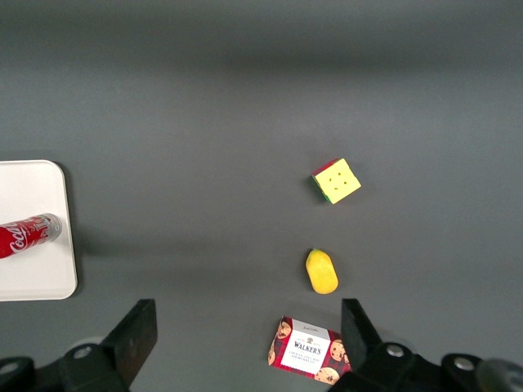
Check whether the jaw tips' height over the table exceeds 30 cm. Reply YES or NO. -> YES
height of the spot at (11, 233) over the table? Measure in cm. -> approximately 10.8 cm
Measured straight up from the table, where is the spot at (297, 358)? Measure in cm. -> approximately 4.1 cm
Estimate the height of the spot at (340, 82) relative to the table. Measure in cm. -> approximately 0.0 cm
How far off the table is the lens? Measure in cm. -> approximately 57.9 cm
